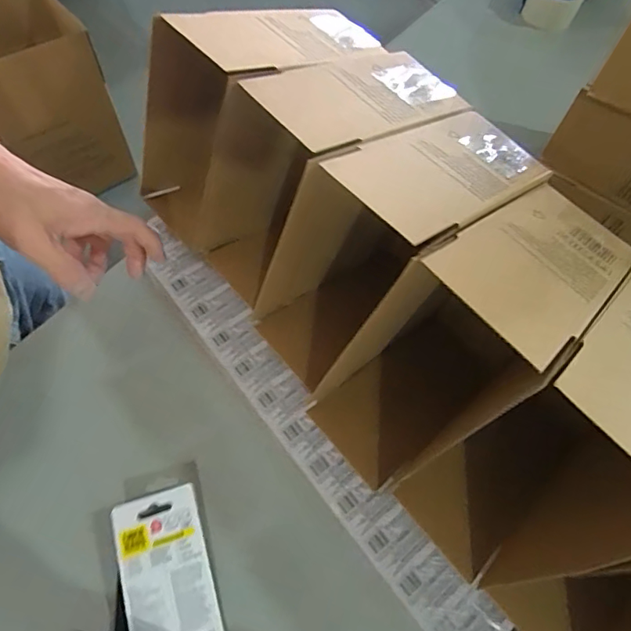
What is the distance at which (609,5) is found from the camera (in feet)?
2.41

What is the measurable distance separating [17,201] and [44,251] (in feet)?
0.13

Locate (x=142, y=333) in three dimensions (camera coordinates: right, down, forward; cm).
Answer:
(-18.5, 1.8, 50.8)

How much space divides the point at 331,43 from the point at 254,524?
1.454 ft

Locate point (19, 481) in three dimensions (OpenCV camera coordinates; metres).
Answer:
(-0.275, 0.152, 0.447)

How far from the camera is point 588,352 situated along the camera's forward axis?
267mm

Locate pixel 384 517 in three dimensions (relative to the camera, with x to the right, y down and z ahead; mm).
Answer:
(58, 169, 404)

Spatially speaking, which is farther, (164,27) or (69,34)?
(69,34)

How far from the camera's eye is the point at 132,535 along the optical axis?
0.41 meters

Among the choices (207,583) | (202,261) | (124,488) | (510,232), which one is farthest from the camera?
(202,261)

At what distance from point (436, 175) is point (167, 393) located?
0.33 meters

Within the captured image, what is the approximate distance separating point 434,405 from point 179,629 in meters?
0.28

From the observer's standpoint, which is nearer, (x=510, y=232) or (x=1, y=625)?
(x=510, y=232)

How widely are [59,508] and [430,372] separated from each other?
36.8cm

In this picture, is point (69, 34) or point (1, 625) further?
point (69, 34)

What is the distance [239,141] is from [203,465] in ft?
0.98

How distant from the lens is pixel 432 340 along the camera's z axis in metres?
0.49

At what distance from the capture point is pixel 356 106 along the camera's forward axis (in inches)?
14.47

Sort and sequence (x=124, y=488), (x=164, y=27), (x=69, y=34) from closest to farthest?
(x=164, y=27), (x=124, y=488), (x=69, y=34)

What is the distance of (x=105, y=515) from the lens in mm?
441

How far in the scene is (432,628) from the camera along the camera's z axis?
37.5cm

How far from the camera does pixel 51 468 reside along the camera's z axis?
1.487ft

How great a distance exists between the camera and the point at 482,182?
349mm
